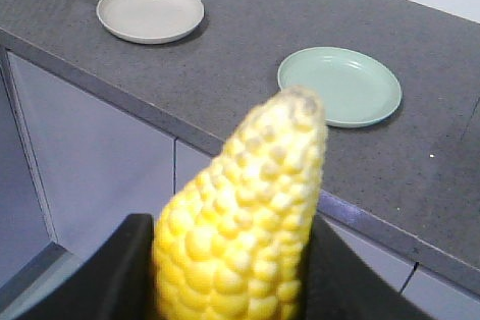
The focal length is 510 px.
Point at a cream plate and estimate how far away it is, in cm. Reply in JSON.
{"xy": [150, 13], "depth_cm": 97.8}
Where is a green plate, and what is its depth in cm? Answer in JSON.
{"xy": [359, 90], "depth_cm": 84.7}
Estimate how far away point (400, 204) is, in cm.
68.1
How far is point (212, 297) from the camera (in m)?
0.10
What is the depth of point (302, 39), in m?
0.96
